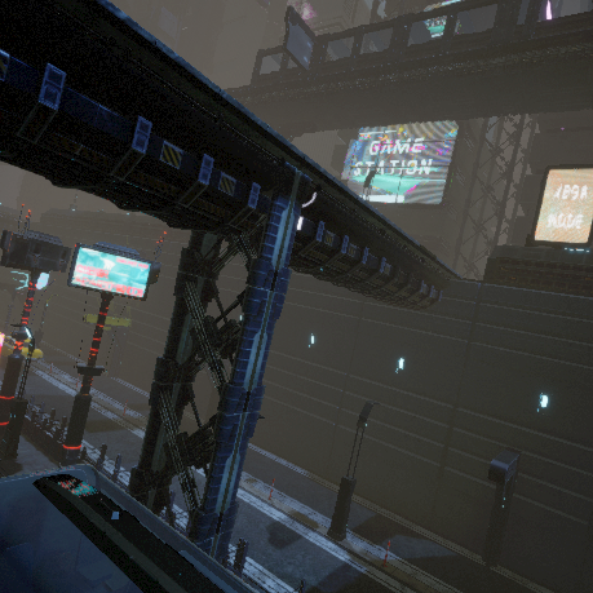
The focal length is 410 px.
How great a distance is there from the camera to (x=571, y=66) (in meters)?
19.7

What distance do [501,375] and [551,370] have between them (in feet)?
6.58

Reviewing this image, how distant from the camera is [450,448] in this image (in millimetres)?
18757

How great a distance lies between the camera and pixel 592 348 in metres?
16.1

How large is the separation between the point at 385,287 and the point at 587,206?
65.8ft

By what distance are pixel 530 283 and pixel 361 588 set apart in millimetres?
14285

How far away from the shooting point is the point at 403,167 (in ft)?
112

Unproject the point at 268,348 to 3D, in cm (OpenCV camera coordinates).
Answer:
(-68, 130, 1029)

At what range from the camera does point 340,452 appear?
22.3 meters

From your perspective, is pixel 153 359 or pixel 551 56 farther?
pixel 153 359

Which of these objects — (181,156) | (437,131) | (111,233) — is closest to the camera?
(181,156)

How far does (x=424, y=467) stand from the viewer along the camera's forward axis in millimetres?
19282

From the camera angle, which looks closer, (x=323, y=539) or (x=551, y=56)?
(x=323, y=539)

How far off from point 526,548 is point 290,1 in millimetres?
60199

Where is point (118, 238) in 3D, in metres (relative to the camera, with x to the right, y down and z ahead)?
(-15.96, -5.16, 38.49)

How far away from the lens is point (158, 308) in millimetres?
33793

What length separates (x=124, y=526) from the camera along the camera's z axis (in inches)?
237

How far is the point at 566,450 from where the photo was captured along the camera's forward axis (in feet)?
52.7

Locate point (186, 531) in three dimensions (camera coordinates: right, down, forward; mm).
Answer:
(-3518, 7624, 13335)

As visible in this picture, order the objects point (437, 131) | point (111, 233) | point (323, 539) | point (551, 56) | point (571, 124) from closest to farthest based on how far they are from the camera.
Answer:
point (323, 539) < point (551, 56) < point (571, 124) < point (437, 131) < point (111, 233)

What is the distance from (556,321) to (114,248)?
18.0 meters

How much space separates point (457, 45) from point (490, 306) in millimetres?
14673

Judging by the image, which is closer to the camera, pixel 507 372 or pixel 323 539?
pixel 323 539
